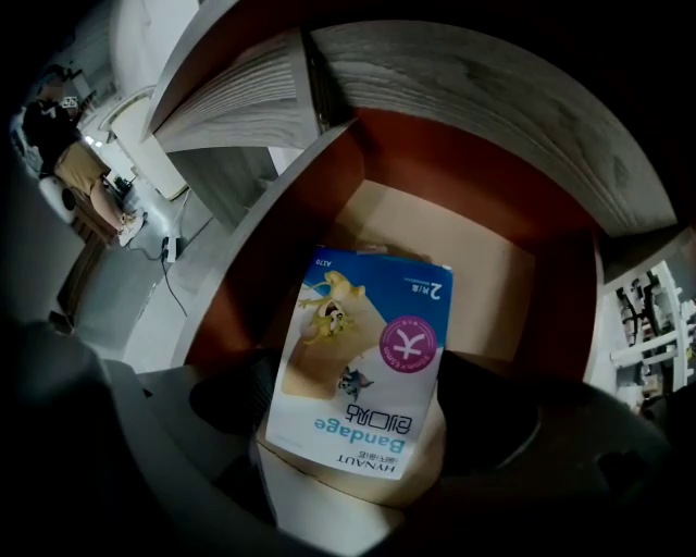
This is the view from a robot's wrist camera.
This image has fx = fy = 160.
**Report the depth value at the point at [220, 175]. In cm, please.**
Maybe 46.5 cm.

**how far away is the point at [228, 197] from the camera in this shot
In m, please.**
Its depth is about 0.545 m.

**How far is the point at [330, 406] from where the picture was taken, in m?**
Roughly 0.071 m.

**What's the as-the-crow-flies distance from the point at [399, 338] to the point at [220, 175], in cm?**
Roughly 76.9 cm in a straight line.

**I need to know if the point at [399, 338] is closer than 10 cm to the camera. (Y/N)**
Y

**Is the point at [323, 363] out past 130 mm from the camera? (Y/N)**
N

